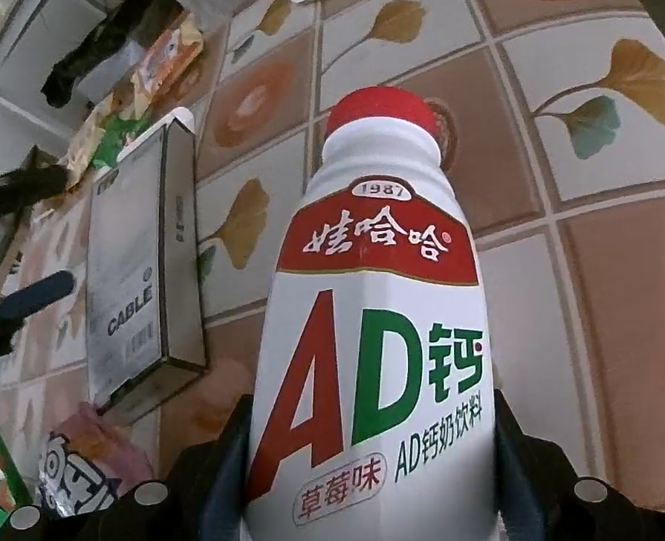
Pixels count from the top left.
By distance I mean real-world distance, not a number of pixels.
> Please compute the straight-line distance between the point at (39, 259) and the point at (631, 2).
Somewhere around 591 millimetres.
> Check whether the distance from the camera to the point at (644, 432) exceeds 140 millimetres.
Nope.
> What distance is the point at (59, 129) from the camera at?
The point at (59, 129) sits about 1226 millimetres away.
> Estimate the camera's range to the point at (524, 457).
Roughly 81 millimetres from the viewpoint.
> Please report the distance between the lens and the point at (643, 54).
Roughly 136 millimetres.
